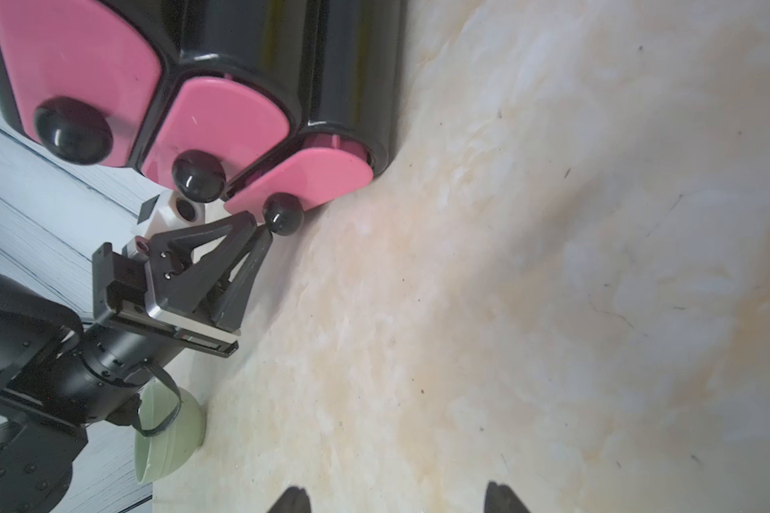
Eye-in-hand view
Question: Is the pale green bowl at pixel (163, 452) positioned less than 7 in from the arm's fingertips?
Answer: Nope.

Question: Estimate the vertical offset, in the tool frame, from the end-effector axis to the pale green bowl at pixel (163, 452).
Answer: Down 9.1 in.

